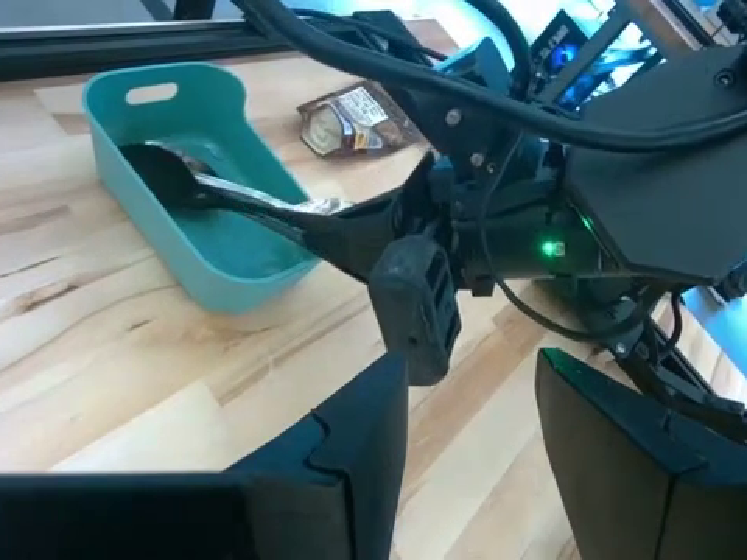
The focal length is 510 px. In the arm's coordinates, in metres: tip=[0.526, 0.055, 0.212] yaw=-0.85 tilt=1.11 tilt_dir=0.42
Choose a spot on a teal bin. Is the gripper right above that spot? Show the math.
Teal bin: pixel (218, 248)
Spot straight below the gripper: (234, 550)
Error right in the image ≈ -0.056 m
Error up in the image ≈ 0.170 m
Image right, in the arm's axes = (cos(yaw), sin(yaw)) = (cos(-0.85), sin(-0.85)) = (0.660, -0.751)
Image up, in the arm's axes = (-sin(yaw), cos(yaw)) = (0.751, 0.660)
Move = error right × image right + error up × image up = -0.056 × (0.660, -0.751) + 0.170 × (0.751, 0.660) = (0.091, 0.154) m
New position = tip + move = (0.526, 0.055) + (0.091, 0.154) = (0.617, 0.209) m
Length of the move = √(0.091² + 0.154²) = 0.179 m
Lined up (within 0.02 m)? 0.179 ≥ 0.02, so no
